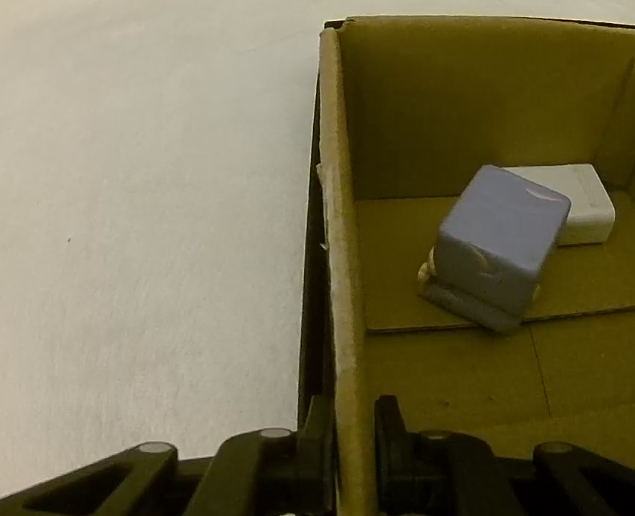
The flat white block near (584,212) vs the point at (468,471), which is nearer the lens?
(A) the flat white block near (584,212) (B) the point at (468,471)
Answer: B
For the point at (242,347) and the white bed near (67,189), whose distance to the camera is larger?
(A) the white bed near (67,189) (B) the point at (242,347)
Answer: A
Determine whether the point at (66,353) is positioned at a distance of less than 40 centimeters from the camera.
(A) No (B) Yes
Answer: B
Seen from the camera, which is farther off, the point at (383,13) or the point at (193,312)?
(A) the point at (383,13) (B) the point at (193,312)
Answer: A
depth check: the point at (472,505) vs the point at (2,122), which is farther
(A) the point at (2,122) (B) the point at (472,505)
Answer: A
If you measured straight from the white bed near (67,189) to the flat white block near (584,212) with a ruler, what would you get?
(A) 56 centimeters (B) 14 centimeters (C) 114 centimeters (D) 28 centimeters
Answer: D
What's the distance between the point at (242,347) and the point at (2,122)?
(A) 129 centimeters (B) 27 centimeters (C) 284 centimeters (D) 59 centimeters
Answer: B
